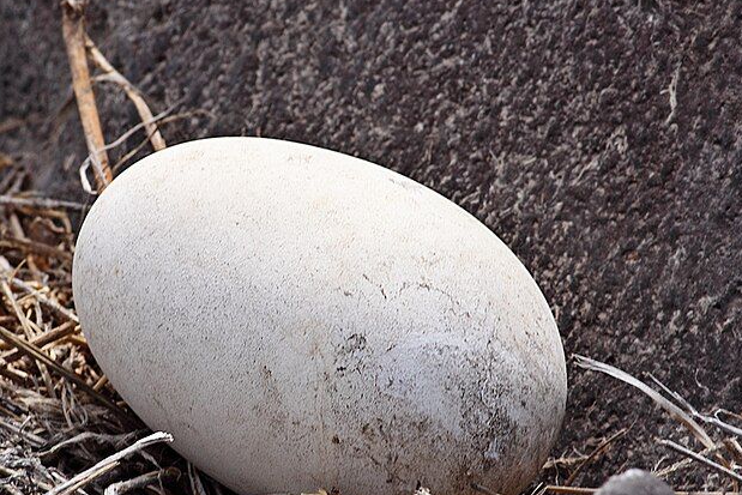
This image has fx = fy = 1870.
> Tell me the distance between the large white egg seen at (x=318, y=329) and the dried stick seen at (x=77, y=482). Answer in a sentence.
They're about 2.2 inches apart.
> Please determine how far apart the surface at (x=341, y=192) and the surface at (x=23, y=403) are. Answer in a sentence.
I'd say 3.6 inches.
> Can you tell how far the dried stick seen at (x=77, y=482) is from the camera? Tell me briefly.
14.5 inches, roughly.
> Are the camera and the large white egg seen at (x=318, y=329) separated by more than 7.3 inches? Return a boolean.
true
